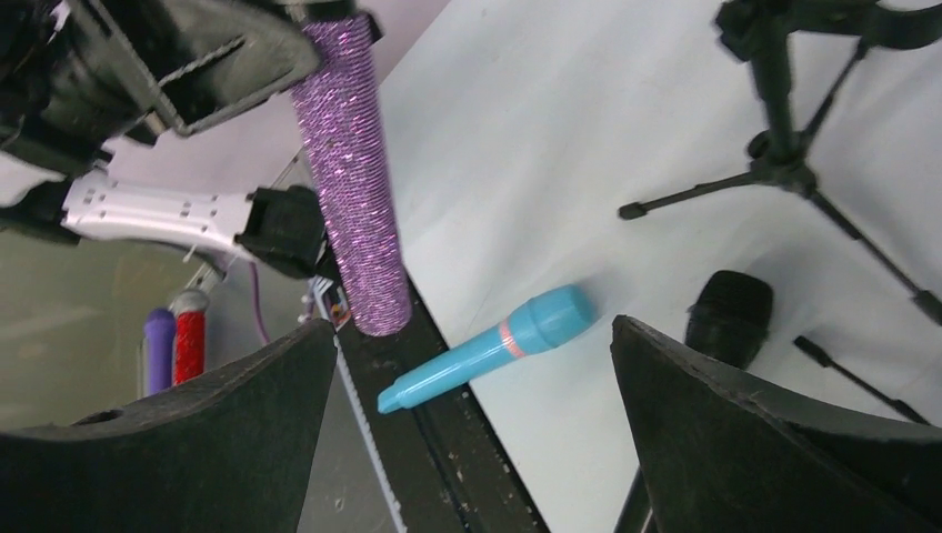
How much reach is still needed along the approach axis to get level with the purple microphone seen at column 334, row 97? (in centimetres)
11.4 centimeters.
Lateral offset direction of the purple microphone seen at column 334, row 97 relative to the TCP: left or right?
Left.
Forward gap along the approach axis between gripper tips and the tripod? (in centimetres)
12.5 centimeters.
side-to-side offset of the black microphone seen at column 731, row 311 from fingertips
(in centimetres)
16.0 centimeters right.
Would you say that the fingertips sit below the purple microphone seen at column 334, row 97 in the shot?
Yes.
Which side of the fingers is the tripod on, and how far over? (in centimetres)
11.9 centimeters right.
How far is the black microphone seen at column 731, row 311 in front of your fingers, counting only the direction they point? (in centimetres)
8.6 centimeters.
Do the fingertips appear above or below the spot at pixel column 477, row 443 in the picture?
Above.
